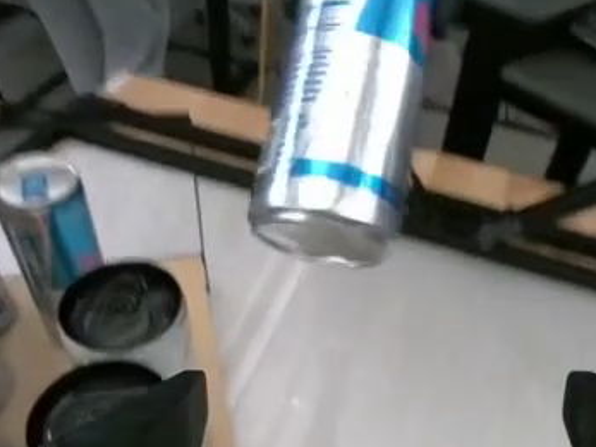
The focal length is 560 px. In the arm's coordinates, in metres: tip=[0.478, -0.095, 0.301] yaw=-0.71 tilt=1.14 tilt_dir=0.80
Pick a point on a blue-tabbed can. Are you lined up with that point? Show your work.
Blue-tabbed can: at (35, 184)
Spot straight below the gripper: below the picture
Error right in the picture ≈ -0.174 m
Error up in the picture ≈ 0.216 m
Picture right, in the arm's axes = (cos(yaw), sin(yaw)) = (cos(-0.71), sin(-0.71)) = (0.758, -0.652)
Picture up, in the arm's axes = (-sin(yaw), cos(yaw)) = (0.652, 0.758)
Move = error right · picture right + error up · picture up = -0.174 · (0.758, -0.652) + 0.216 · (0.652, 0.758) = (0.009, 0.277) m
Goal = tip + move = (0.478, -0.095) + (0.009, 0.277) = (0.487, 0.182) m
Length of the move = √(0.009² + 0.277²) = 0.277 m
Lined up (within 0.02 m)? 0.277 ≥ 0.02, so no
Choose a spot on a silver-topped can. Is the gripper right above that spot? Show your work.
Silver-topped can: at (332, 186)
Spot straight below the gripper: below the picture
Error right in the picture ≈ -0.009 m
Error up in the picture ≈ 0.074 m
Picture right, in the arm's axes = (cos(yaw), sin(yaw)) = (cos(-0.71), sin(-0.71)) = (0.758, -0.652)
Picture up, in the arm's axes = (-sin(yaw), cos(yaw)) = (0.652, 0.758)
Move = error right · picture right + error up · picture up = -0.009 · (0.758, -0.652) + 0.074 · (0.652, 0.758) = (0.041, 0.062) m
Goal = tip + move = (0.478, -0.095) + (0.041, 0.062) = (0.519, -0.033) m
Length of the move = √(0.041² + 0.062²) = 0.074 m
Lined up (within 0.02 m)? 0.074 ≥ 0.02, so no
